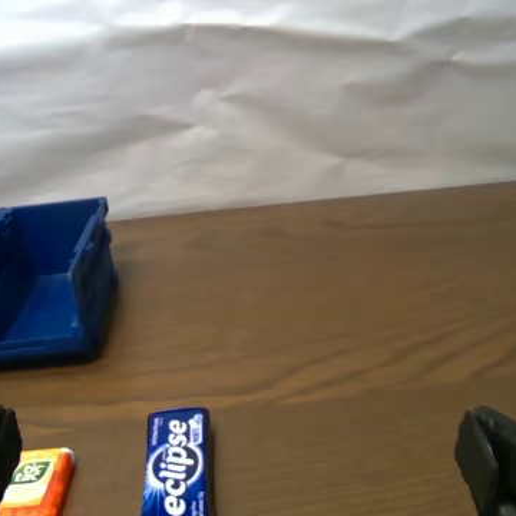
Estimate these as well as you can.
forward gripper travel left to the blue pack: 10 centimeters.
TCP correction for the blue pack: 4 centimeters to the left, then 15 centimeters down.
